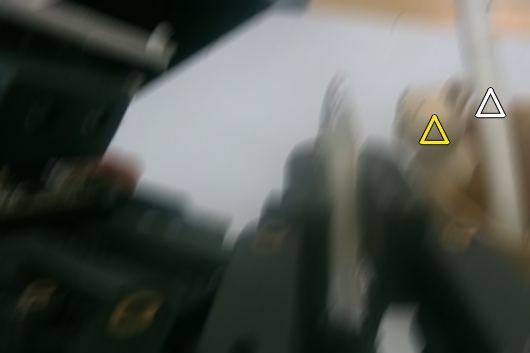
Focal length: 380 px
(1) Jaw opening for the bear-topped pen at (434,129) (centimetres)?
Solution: 2.5
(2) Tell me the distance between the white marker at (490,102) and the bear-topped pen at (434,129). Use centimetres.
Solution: 3.6
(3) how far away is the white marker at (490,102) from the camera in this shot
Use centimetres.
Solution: 15.1
